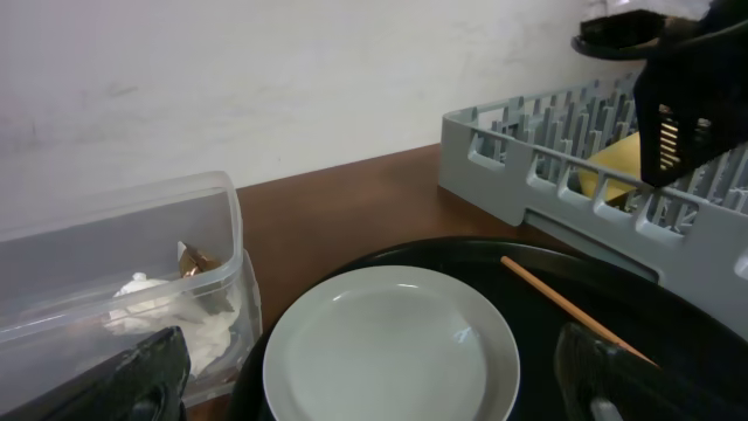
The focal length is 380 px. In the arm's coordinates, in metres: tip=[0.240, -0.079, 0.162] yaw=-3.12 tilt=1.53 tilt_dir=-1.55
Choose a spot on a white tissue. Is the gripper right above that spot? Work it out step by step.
White tissue: at (175, 310)
Going straight down, the gripper lands: below the image
Gap right in the image ≈ -0.132 m
Gap up in the image ≈ 0.114 m
Image right, in the arm's axes = (cos(yaw), sin(yaw)) = (cos(-3.12), sin(-3.12)) = (-1.000, -0.022)
Image up, in the arm's axes = (-sin(yaw), cos(yaw)) = (0.022, -1.000)
Move = gap right · image right + gap up · image up = -0.132 · (-1.000, -0.022) + 0.114 · (0.022, -1.000) = (0.135, -0.111) m
Goal = tip + move = (0.240, -0.079) + (0.135, -0.111) = (0.375, -0.190) m
Length of the move = √(0.135² + (-0.111)²) = 0.175 m
Lined up (within 0.02 m)? 0.175 ≥ 0.02, so no
